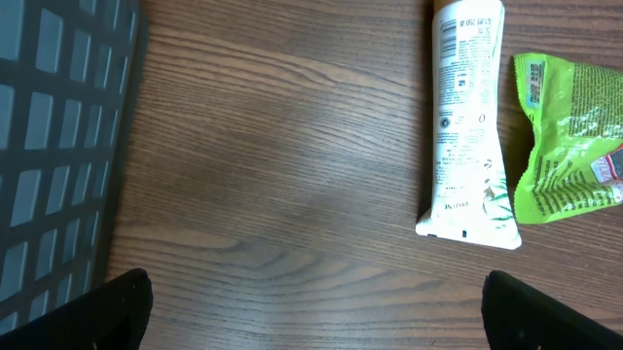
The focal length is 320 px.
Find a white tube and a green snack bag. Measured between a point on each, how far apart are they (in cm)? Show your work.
White tube: pixel (470, 217), depth ≈ 24.1 cm
Green snack bag: pixel (569, 186), depth ≈ 25.6 cm
Difference across the image ≈ 9.3 cm
Depth difference = 25.6 - 24.1 = 1.5 cm
Total distance = √(difference across the image² + depth difference²) = √(9.3² + 1.5²) = 9.4 cm
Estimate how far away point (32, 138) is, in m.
0.145
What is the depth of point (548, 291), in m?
0.287
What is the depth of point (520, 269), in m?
0.285
